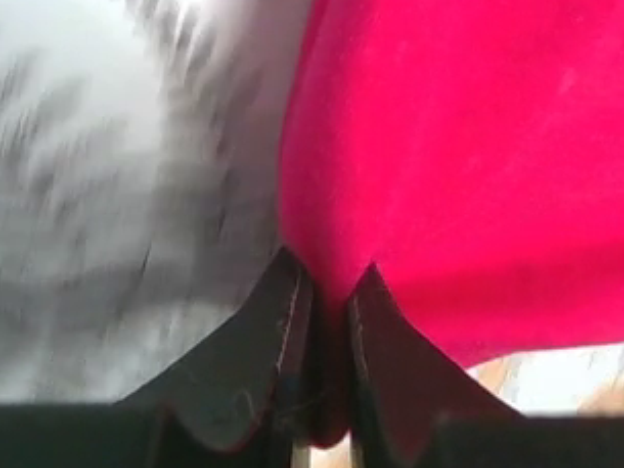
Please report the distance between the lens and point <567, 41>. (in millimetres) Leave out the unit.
153

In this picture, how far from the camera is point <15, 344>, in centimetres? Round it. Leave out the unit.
14

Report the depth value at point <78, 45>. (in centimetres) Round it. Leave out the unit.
11

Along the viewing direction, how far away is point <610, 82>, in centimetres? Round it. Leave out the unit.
17

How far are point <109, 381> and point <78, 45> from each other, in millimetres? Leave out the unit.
66

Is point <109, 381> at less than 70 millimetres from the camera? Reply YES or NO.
NO

